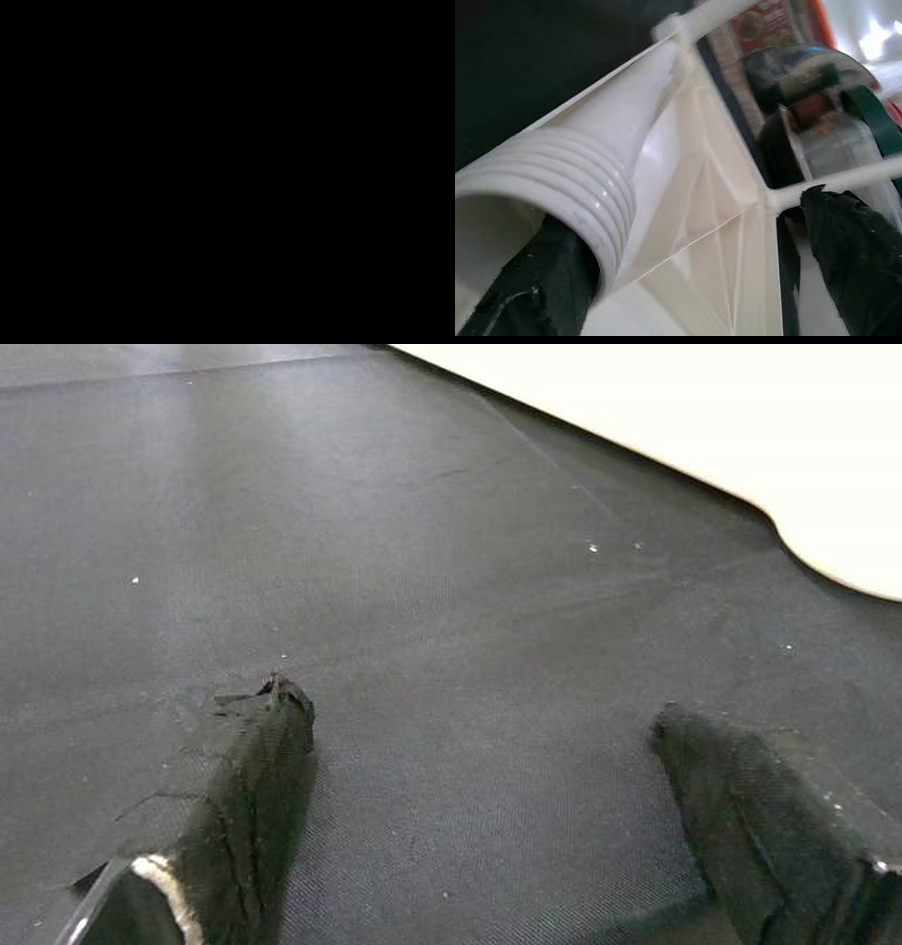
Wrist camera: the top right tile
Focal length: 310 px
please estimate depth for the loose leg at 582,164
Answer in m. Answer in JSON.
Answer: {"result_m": 0.078}
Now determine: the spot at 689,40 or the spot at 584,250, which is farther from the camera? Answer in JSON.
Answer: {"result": "spot at 689,40"}
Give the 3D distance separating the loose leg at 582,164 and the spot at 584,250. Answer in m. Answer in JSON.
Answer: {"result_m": 0.021}
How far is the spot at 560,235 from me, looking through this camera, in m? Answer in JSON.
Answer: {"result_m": 0.068}
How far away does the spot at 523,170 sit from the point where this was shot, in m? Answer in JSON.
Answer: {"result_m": 0.069}
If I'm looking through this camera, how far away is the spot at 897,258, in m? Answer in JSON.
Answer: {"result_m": 0.064}
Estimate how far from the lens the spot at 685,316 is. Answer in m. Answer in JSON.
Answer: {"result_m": 0.275}
